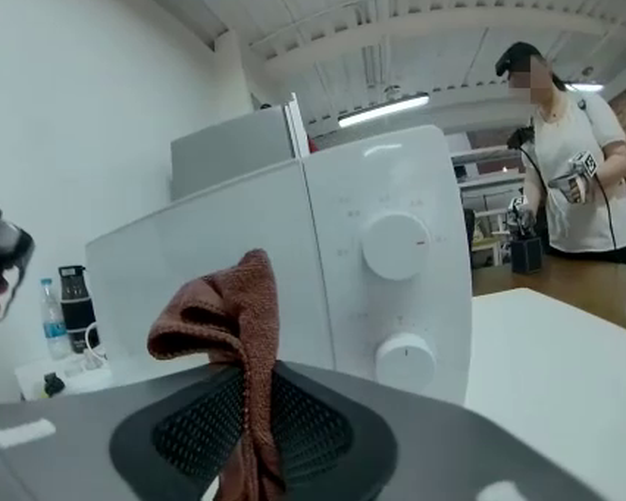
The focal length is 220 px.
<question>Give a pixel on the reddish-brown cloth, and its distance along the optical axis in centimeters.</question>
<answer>235,309, 9 centimeters</answer>
